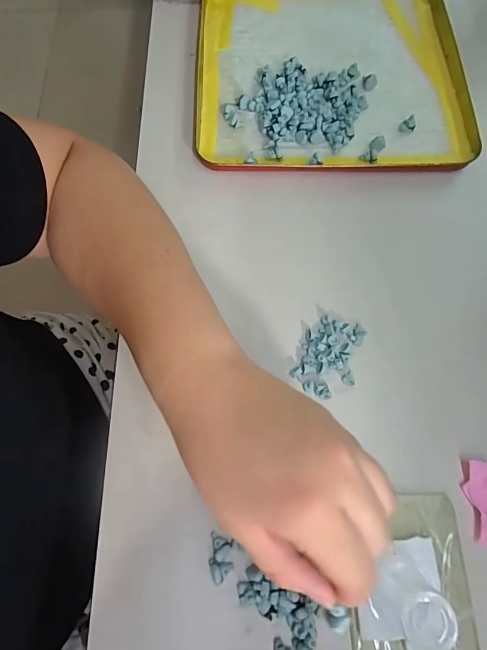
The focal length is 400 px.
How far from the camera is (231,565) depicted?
253mm

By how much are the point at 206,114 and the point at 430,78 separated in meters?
0.21

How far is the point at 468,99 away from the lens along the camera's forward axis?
36.3cm

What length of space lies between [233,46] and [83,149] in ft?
0.68

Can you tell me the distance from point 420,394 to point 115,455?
8.43 inches

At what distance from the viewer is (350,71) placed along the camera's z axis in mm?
357

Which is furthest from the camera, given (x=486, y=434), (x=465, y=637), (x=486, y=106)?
(x=486, y=106)

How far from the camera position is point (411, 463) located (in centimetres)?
27.8

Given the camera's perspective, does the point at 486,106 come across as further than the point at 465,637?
Yes

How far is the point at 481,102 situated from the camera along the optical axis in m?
0.37

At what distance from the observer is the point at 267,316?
29.8 centimetres

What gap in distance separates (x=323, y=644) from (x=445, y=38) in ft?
1.67

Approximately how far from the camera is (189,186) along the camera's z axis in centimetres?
33.2

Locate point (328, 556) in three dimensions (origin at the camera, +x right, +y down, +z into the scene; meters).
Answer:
(0.032, 0.090, 0.169)

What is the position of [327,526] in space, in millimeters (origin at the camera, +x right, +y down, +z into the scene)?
(32, 77, 166)

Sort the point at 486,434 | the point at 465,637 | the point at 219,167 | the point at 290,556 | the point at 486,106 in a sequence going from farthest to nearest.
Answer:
the point at 486,106, the point at 219,167, the point at 486,434, the point at 465,637, the point at 290,556

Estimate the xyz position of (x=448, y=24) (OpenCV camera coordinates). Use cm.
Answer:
(20.6, -30.6, 39.0)

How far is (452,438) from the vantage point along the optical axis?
11.22 inches

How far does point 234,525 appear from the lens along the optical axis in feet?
0.61

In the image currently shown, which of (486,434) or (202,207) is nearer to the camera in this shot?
(486,434)

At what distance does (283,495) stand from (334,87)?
0.35 m

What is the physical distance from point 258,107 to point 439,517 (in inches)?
13.41

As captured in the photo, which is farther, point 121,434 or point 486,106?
point 486,106
